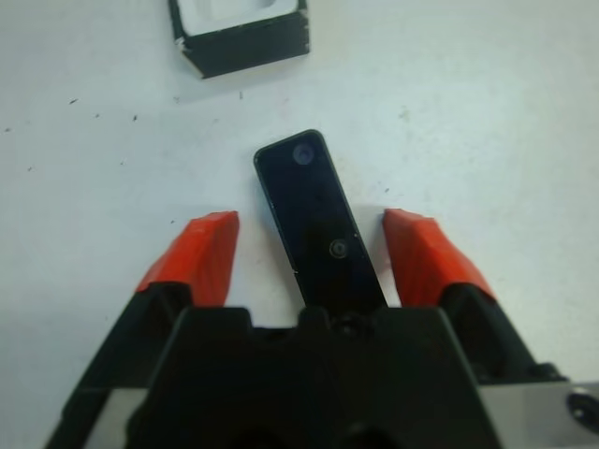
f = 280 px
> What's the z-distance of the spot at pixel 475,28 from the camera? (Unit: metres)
Along the camera's viewing axis, the spot at pixel 475,28 is 0.114m out.
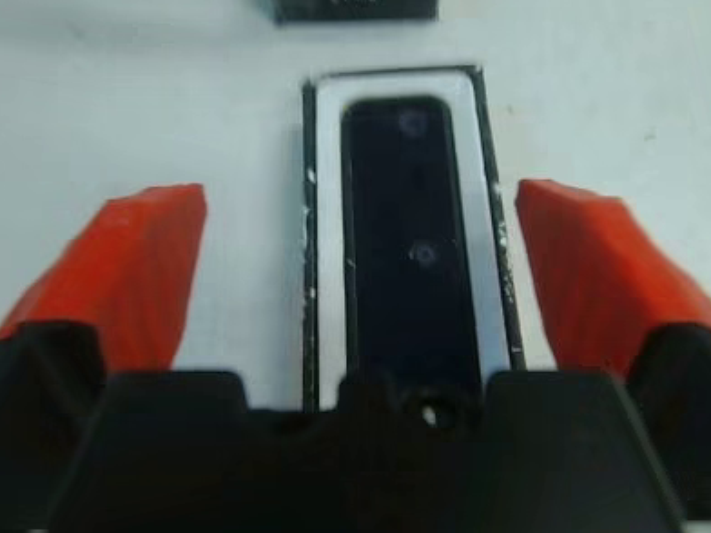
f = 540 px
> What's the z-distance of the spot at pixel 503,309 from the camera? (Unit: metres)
Along the camera's viewing axis, the spot at pixel 503,309 is 0.125m out.
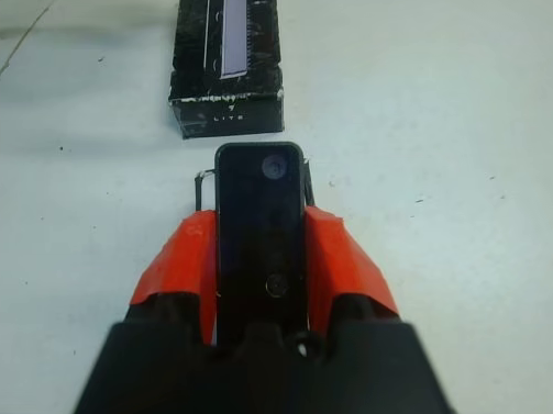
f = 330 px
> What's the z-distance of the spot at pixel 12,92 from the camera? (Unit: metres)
Along the camera's viewing axis, the spot at pixel 12,92 is 0.197m out.
